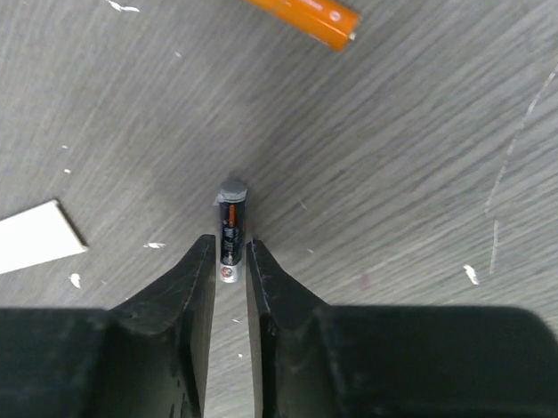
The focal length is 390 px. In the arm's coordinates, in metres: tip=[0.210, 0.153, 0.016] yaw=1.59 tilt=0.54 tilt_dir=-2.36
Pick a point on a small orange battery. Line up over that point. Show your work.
Small orange battery: at (318, 15)
Spot straight below the gripper: (231, 247)
Error right in the picture: about 0.028 m
Error up in the picture: about 0.081 m
Picture right, in the arm's axes = (cos(yaw), sin(yaw)) = (cos(1.59), sin(1.59)) = (-0.019, 1.000)
Picture up, in the arm's axes = (-sin(yaw), cos(yaw)) = (-1.000, -0.019)
Move = error right * picture right + error up * picture up = 0.028 * (-0.019, 1.000) + 0.081 * (-1.000, -0.019) = (-0.082, 0.026) m
Goal = tip + move = (0.210, 0.153) + (-0.082, 0.026) = (0.128, 0.179) m
Distance to move = sqrt((-0.082)^2 + 0.026^2) = 0.086 m
Lined up to begin with (within 0.02 m)? 0.086 >= 0.02, so no
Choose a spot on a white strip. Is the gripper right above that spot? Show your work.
White strip: at (32, 237)
Spot straight below the gripper: (231, 247)
Error right in the picture: about -0.115 m
Error up in the picture: about -0.026 m (as if seen from straight overhead; perspective puts the point's pixel above the landing spot)
Picture right, in the arm's axes = (cos(yaw), sin(yaw)) = (cos(1.59), sin(1.59)) = (-0.019, 1.000)
Picture up, in the arm's axes = (-sin(yaw), cos(yaw)) = (-1.000, -0.019)
Move = error right * picture right + error up * picture up = -0.115 * (-0.019, 1.000) + (-0.026) * (-1.000, -0.019) = (0.028, -0.115) m
Goal = tip + move = (0.210, 0.153) + (0.028, -0.115) = (0.238, 0.038) m
Distance to move = sqrt(0.028^2 + (-0.115)^2) = 0.118 m
Lined up (within 0.02 m)? 0.118 >= 0.02, so no
